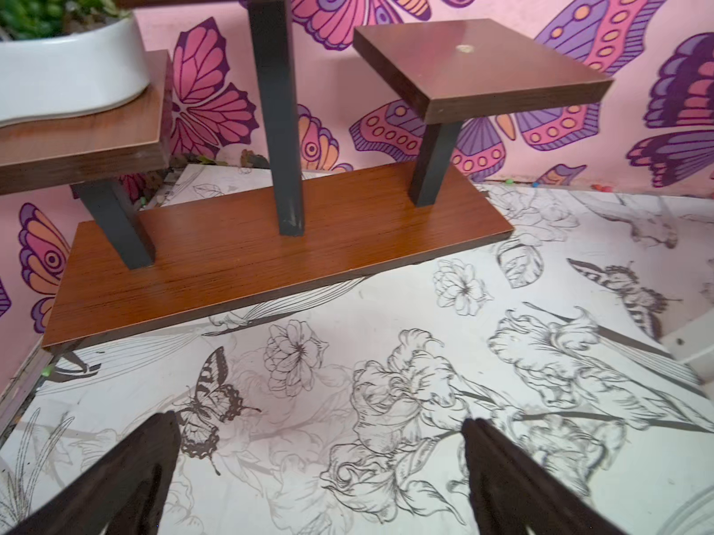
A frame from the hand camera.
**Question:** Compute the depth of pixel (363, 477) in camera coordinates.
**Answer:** 211 mm.

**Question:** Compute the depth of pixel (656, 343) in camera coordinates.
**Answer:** 298 mm.

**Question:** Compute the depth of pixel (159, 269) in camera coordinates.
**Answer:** 276 mm.

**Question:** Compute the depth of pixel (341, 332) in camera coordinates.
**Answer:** 274 mm.

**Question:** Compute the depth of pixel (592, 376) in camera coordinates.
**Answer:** 273 mm.

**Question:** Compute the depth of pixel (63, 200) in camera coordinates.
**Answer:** 292 mm.

